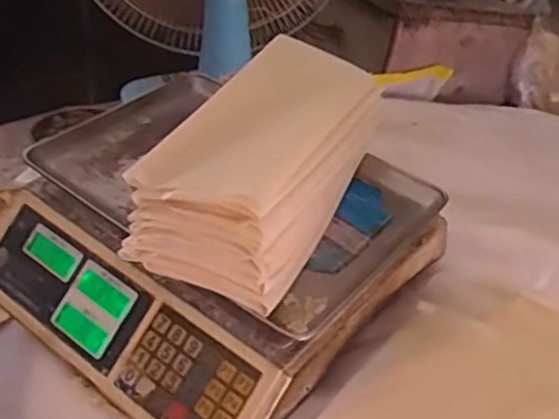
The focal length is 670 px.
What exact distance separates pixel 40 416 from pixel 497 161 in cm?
58.3

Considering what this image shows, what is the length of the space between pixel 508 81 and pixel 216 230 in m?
0.757

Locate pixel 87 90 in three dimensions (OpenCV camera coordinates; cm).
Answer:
(-43.4, -26.9, 154.5)

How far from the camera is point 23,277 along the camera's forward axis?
0.610m

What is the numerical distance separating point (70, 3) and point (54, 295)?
74.7 cm

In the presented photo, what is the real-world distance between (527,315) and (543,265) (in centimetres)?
7.0

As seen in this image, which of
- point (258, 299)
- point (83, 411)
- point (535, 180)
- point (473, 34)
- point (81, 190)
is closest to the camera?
point (258, 299)

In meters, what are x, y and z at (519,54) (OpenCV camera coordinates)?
(0.381, -0.246, 1.055)

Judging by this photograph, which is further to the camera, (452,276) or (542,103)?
(542,103)

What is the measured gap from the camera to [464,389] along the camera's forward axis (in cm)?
53.1

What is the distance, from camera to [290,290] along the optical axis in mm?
524

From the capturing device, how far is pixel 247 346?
0.515 metres

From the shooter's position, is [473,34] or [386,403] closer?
[386,403]

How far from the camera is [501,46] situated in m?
1.028

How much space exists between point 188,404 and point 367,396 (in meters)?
0.139

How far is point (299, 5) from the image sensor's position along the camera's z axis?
36.59 inches

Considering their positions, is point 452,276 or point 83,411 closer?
point 83,411

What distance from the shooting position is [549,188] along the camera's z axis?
765 millimetres

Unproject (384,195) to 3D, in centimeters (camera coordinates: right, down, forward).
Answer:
(9.9, -1.3, 62.6)

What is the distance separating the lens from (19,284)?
23.94 inches

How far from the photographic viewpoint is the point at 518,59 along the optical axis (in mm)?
1056

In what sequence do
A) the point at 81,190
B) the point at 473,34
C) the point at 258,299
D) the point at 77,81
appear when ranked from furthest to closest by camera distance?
the point at 77,81 > the point at 473,34 > the point at 81,190 > the point at 258,299

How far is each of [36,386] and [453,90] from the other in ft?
2.439
